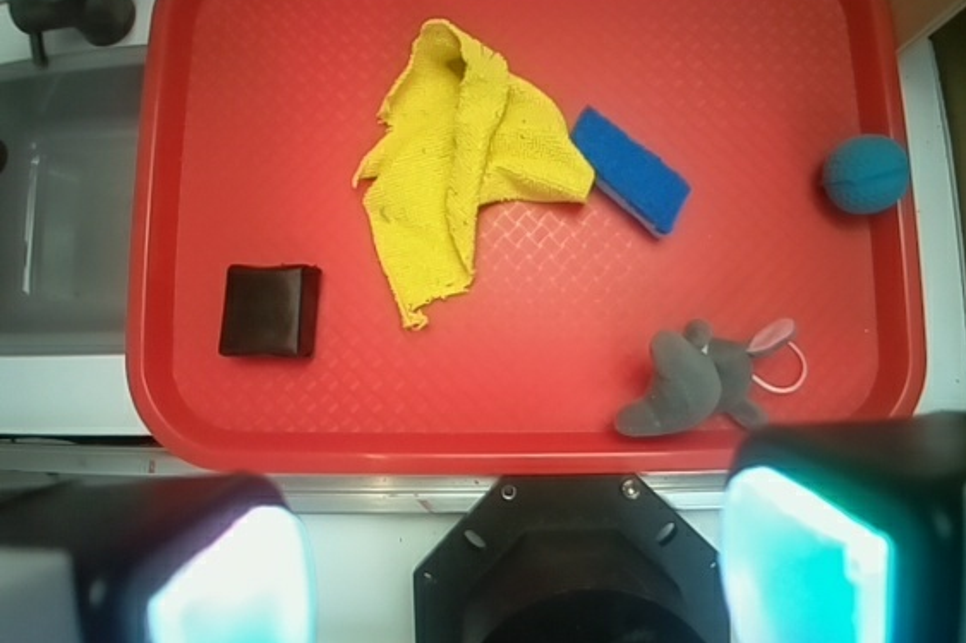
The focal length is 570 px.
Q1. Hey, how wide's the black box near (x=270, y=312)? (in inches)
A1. 1.7 inches

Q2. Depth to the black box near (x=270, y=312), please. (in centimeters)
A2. 26.7 centimeters

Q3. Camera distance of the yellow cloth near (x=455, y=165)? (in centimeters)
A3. 27.7 centimeters

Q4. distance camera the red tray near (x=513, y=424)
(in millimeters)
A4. 286 millimeters

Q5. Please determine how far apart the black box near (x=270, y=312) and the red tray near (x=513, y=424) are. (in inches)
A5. 5.1 inches

